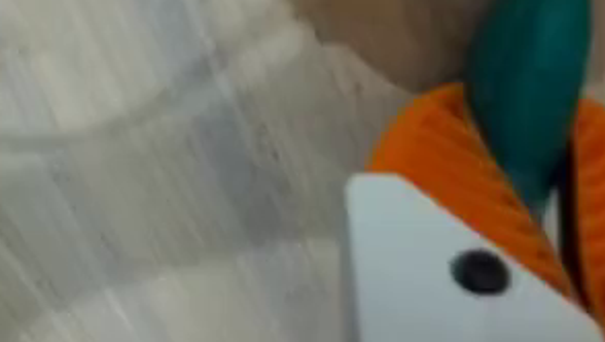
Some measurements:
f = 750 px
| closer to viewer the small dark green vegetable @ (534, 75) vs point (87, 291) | the small dark green vegetable @ (534, 75) |
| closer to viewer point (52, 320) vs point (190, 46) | point (190, 46) |
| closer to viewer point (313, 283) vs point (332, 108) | point (332, 108) |
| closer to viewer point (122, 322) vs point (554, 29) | point (554, 29) |
